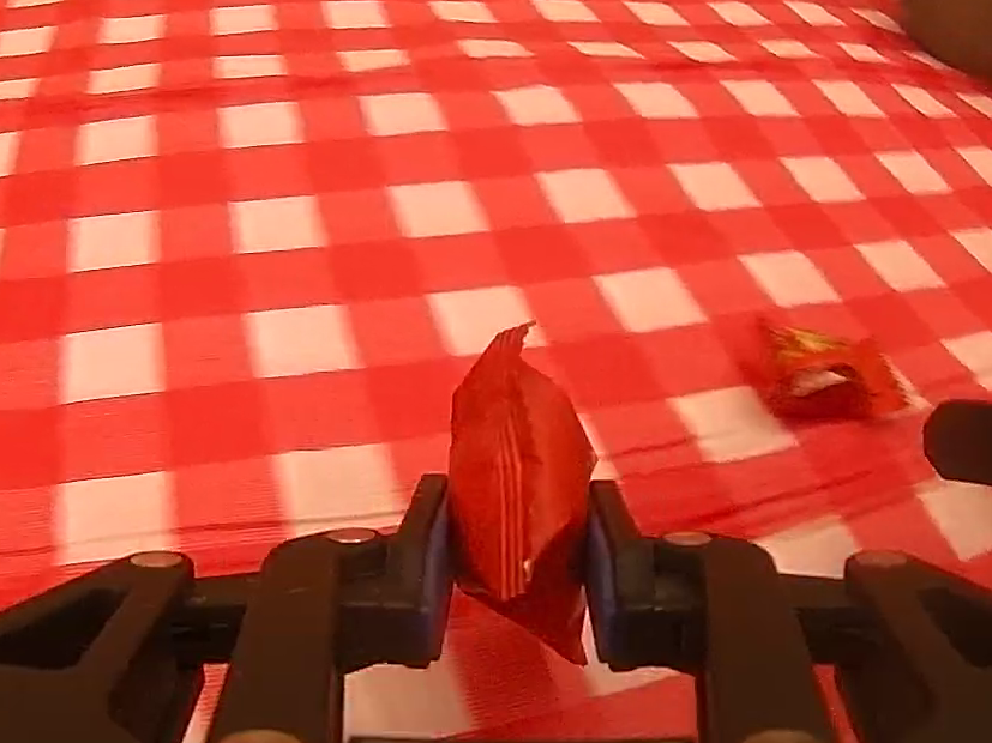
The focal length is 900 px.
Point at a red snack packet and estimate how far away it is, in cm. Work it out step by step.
Location: (522, 454)
Endpoints: (450, 488), (585, 495)
Apparent span = sqrt((585 - 450)^2 + (495 - 488)^2) = 135 px
Real span: about 2.0 cm
Distance from the camera = focal length * real span / apparent span = 900 * 2.0 / 135 = 13.3 cm
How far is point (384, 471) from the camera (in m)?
0.216
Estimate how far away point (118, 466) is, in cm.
20.3
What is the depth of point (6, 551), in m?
0.177
